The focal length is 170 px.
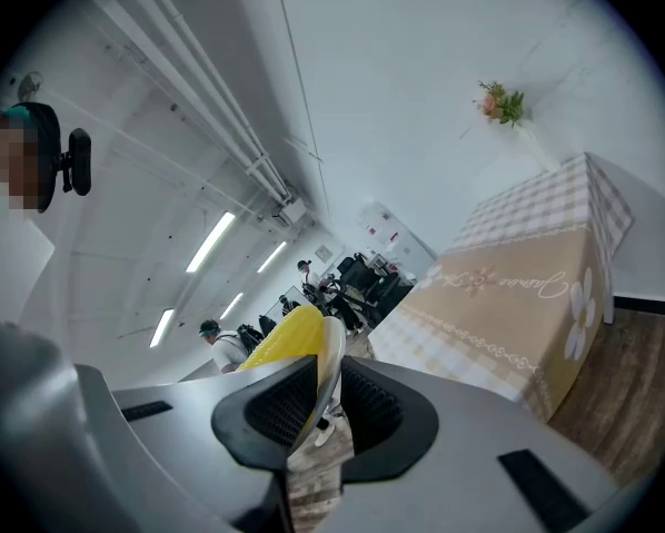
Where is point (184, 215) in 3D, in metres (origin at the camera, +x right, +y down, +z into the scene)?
(-2.531, -0.897, 2.249)

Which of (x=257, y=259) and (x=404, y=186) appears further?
(x=257, y=259)

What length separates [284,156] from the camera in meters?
2.50

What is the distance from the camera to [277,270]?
5.01 metres

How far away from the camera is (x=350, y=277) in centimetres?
283.9

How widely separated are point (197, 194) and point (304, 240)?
3.18 meters

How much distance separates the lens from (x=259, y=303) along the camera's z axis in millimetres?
4971

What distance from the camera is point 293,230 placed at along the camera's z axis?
196.22 inches

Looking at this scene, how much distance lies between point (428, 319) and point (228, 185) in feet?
11.38

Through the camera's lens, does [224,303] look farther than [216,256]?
Yes

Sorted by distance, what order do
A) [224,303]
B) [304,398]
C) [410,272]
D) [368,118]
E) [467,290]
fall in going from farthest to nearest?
[224,303] > [410,272] > [368,118] > [467,290] > [304,398]

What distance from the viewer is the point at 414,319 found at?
515 mm

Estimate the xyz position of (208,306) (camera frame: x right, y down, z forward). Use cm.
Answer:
(-394.2, 124.8, 452.2)

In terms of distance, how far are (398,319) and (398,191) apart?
109.6 cm

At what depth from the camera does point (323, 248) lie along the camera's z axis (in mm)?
4997

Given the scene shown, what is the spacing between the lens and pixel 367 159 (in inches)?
47.53

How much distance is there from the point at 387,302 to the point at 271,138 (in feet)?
9.06

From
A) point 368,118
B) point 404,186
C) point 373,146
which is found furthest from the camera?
point 404,186

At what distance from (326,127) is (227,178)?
2.24 meters

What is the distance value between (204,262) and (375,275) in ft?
12.08

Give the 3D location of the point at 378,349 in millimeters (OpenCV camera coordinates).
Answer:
(166, 299, 550)

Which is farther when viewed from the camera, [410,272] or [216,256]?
[216,256]

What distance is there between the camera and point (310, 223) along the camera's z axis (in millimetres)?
5057
